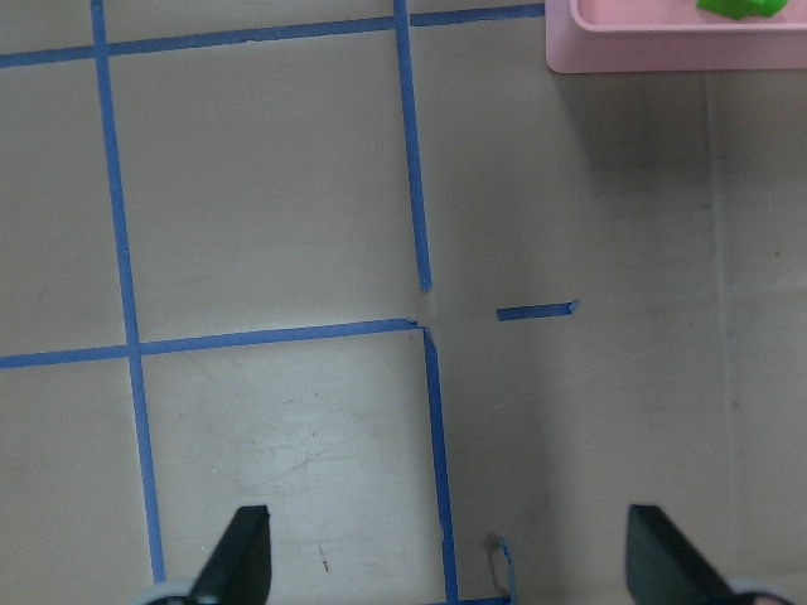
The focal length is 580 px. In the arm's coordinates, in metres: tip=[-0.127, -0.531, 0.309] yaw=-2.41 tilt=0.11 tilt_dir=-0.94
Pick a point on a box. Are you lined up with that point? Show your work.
Box: at (657, 51)
Where the gripper would land: (421, 374)
Gap right in the picture ≈ 0.171 m
Gap up in the picture ≈ 0.234 m
Picture right, in the arm's axes = (cos(yaw), sin(yaw)) = (cos(-2.41), sin(-2.41)) = (-0.744, -0.668)
Picture up, in the arm's axes = (-sin(yaw), cos(yaw)) = (0.668, -0.744)
Move = gap right · picture right + gap up · picture up = 0.171 · (-0.744, -0.668) + 0.234 · (0.668, -0.744) = (0.029, -0.288) m
Target = tip + move = (-0.127, -0.531) + (0.029, -0.288) = (-0.098, -0.819) m
Length of the move = √(0.029² + (-0.288)²) = 0.289 m
Lined up (within 0.02 m)? 0.289 ≥ 0.02, so no
